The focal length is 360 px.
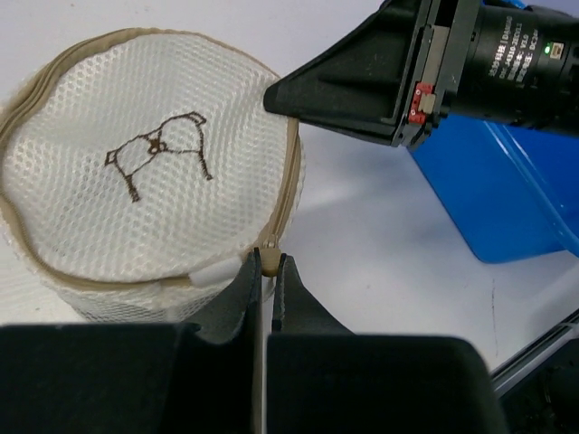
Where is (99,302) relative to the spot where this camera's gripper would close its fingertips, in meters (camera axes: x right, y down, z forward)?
(-0.078, 0.019, 0.006)

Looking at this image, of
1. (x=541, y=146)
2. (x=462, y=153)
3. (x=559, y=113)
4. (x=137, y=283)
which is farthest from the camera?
(x=541, y=146)

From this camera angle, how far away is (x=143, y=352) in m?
0.032

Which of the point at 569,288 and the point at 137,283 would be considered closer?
the point at 137,283

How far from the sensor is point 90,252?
0.155 m

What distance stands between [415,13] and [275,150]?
0.103 meters

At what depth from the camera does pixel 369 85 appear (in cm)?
19.6

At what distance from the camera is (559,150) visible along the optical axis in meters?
0.559

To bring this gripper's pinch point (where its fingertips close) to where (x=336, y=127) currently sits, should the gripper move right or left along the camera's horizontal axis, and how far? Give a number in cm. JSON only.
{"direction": "right", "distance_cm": 3.5}

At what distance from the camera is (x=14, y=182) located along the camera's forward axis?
164 mm

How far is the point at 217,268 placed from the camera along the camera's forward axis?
161 mm

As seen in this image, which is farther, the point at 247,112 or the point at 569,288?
the point at 569,288

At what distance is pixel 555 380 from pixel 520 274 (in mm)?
138

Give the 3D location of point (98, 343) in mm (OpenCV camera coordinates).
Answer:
(-18, 11, 32)

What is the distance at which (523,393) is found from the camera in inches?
15.06

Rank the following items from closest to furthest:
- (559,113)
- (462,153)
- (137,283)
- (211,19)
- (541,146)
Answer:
(137,283) → (559,113) → (462,153) → (211,19) → (541,146)

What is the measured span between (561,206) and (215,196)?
61.5cm

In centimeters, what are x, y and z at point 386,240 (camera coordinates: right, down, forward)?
(11.7, 2.4, 41.9)

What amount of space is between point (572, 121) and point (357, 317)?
247 mm

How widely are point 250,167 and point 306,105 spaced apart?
0.171ft

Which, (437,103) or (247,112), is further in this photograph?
(247,112)

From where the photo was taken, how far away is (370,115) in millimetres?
196

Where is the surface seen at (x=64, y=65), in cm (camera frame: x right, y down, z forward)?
(-11.9, -8.2, 18.7)

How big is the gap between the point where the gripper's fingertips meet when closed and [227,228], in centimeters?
3.4

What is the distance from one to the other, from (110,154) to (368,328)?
0.290 m

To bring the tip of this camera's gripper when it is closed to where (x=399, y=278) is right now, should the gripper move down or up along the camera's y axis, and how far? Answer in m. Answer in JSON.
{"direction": "down", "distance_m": 0.049}

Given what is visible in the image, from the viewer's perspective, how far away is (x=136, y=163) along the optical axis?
0.574 ft
